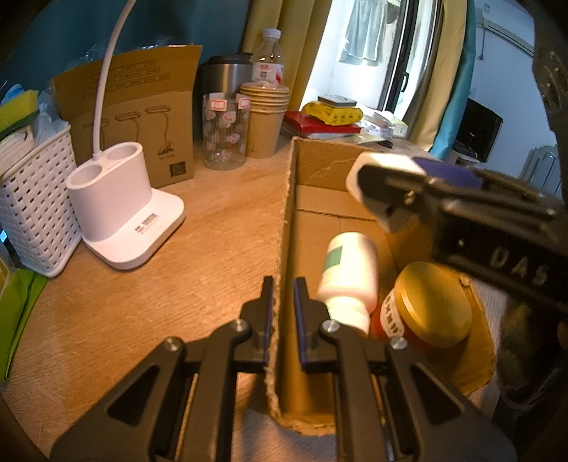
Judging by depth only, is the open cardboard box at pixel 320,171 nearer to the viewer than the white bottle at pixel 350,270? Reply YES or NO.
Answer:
NO
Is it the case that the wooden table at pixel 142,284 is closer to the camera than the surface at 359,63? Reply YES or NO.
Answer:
YES
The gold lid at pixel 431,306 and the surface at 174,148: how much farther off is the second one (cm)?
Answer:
14.0 centimetres
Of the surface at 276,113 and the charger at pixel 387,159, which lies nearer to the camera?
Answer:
the charger at pixel 387,159
